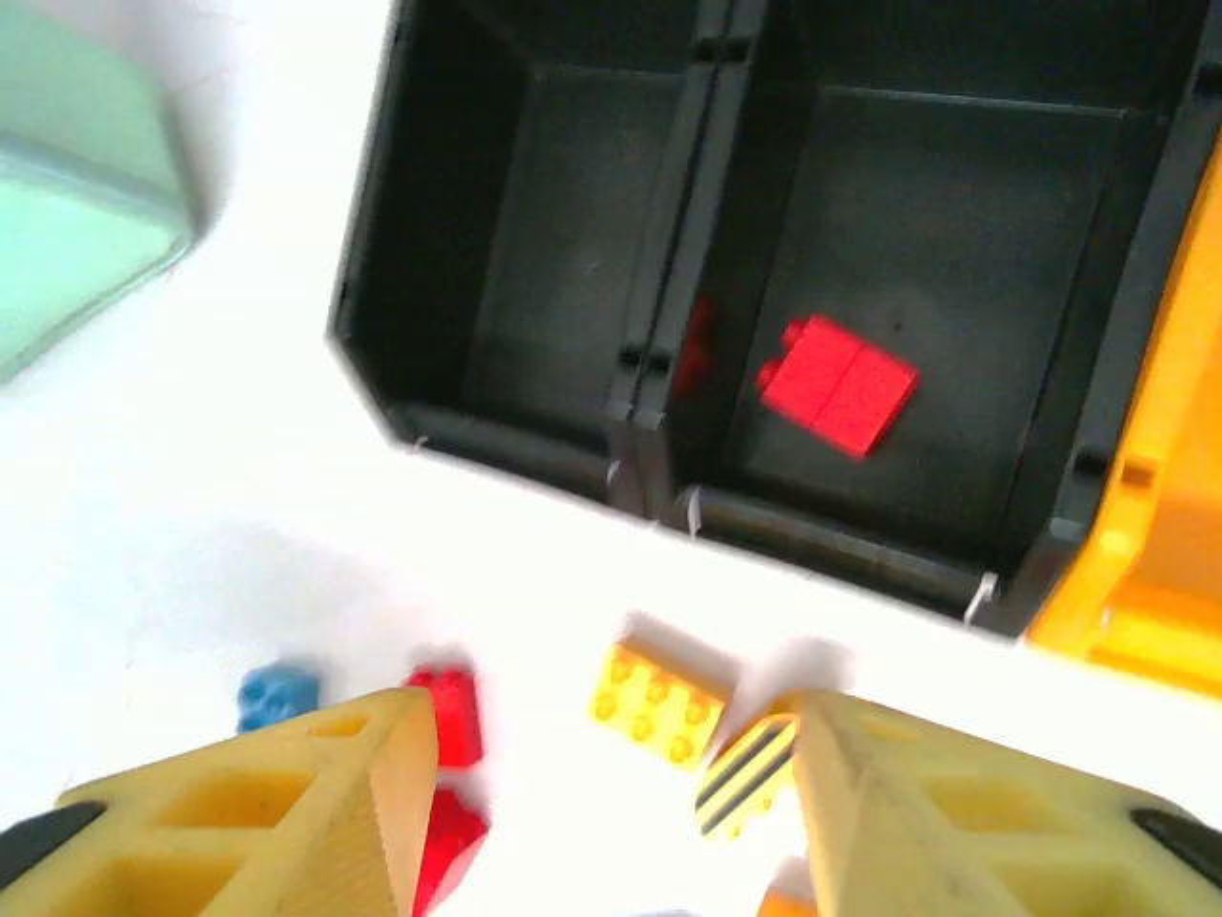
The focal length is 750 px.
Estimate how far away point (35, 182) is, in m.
0.314
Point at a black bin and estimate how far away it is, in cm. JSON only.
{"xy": [927, 172], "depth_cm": 25.8}
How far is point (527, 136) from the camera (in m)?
0.317
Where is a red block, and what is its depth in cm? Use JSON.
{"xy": [451, 686], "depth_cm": 32.6}
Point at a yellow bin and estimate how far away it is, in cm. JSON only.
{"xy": [1135, 606], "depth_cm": 20.3}
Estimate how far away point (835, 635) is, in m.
0.276
